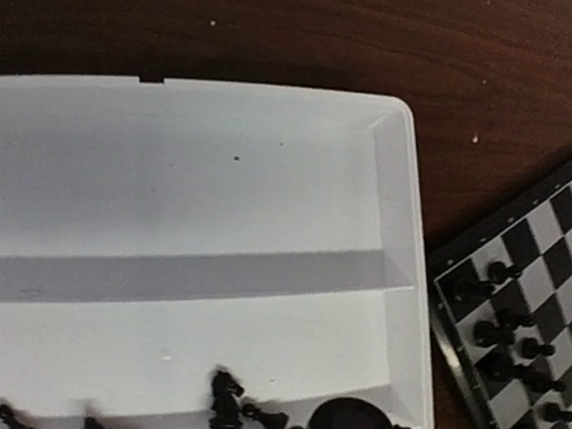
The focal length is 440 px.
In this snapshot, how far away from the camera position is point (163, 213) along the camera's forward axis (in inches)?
9.00

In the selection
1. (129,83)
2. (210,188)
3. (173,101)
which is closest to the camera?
(129,83)

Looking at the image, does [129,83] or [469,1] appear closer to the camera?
[129,83]

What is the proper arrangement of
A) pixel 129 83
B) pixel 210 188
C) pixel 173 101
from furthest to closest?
pixel 210 188 → pixel 173 101 → pixel 129 83

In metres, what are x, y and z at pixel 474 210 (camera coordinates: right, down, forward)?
(0.131, -0.003, 0.289)

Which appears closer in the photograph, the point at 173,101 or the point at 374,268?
the point at 173,101

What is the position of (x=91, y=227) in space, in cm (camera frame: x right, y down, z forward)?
(-10.2, 0.7, 21.6)

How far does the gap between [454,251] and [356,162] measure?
83mm

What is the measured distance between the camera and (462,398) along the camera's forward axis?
251 mm

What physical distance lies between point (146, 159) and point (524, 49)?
0.33m

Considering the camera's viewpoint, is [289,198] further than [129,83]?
Yes

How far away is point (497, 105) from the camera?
1.022ft

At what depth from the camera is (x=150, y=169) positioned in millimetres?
229

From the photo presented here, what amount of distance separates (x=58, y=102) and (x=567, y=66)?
425mm

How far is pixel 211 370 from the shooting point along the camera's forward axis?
22.2cm

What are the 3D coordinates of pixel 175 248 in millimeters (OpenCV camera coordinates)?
(-58, 18, 227)

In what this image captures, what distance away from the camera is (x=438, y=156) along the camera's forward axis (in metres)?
0.29

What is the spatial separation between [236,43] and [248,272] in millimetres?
137

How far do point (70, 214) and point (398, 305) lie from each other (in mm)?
187

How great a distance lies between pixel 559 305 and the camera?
0.923 feet

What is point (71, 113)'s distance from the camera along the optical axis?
0.21 metres

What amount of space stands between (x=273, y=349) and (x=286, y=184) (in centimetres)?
9.2

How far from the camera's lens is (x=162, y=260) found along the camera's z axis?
0.737 feet
